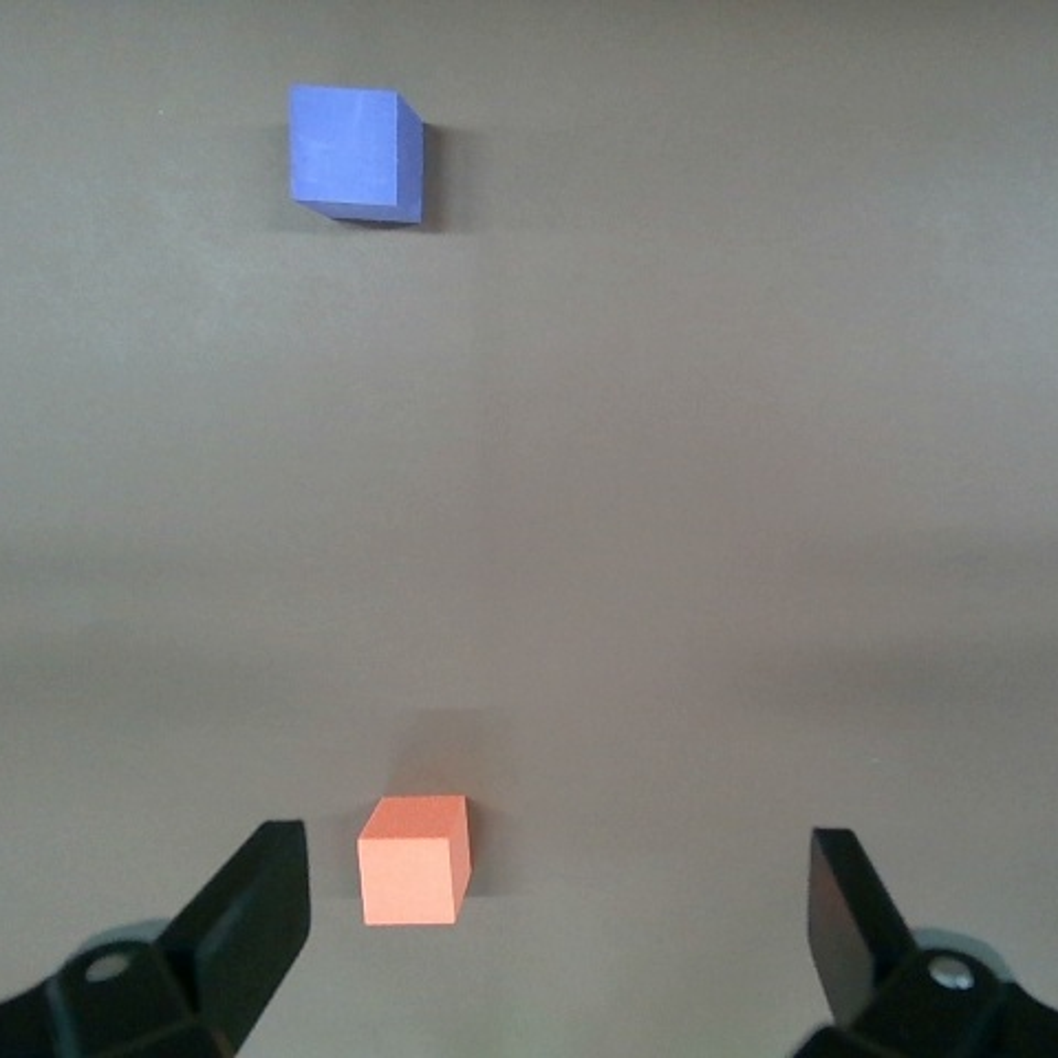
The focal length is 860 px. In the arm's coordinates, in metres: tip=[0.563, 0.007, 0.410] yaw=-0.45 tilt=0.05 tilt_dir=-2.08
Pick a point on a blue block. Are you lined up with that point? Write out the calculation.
Blue block: pixel (355, 137)
Going straight down, the gripper lands at: (602, 518)
Offset right in the picture: about -0.131 m
Offset up in the picture: about 0.223 m
Picture right, in the arm's axes = (cos(yaw), sin(yaw)) = (cos(-0.45), sin(-0.45)) = (0.900, -0.435)
Picture up, in the arm's axes = (-sin(yaw), cos(yaw)) = (0.435, 0.900)
Move = offset right * picture right + offset up * picture up = -0.131 * (0.900, -0.435) + 0.223 * (0.435, 0.900) = (-0.021, 0.258) m
New position = tip + move = (0.563, 0.007) + (-0.021, 0.258) = (0.542, 0.265) m
Distance to move = sqrt((-0.021)^2 + 0.258^2) = 0.259 m
Lined up (within 0.02 m)? 0.259 >= 0.02, so no
